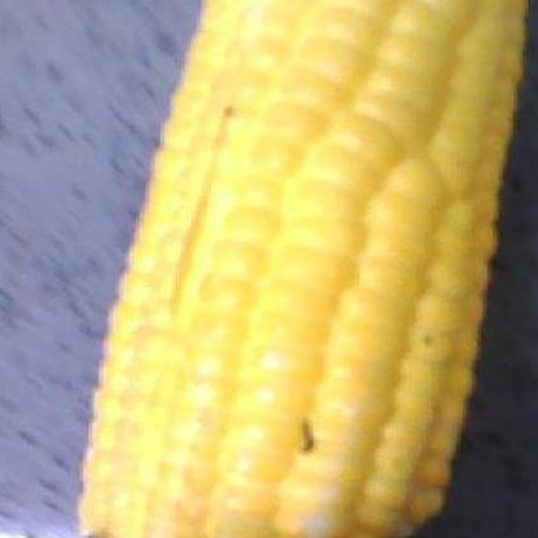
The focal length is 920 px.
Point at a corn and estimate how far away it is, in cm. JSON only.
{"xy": [285, 378], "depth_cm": 9.4}
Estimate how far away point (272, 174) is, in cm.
9.7
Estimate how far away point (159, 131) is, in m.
0.17
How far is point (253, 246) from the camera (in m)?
0.10
